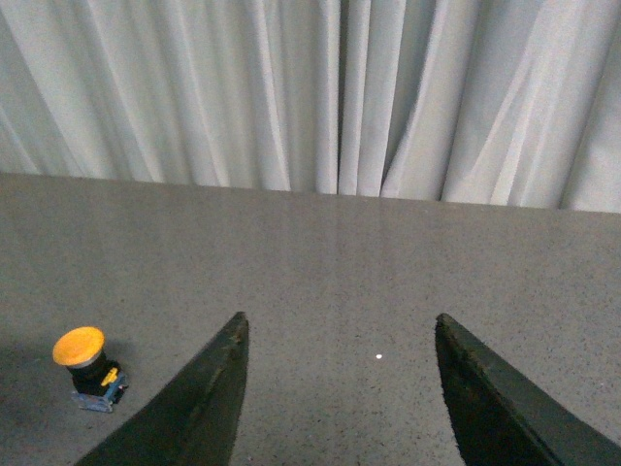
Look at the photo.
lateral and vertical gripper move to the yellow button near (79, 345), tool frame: 7.8 in left, then 6.4 in down.
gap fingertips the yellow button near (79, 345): 11.7 in.
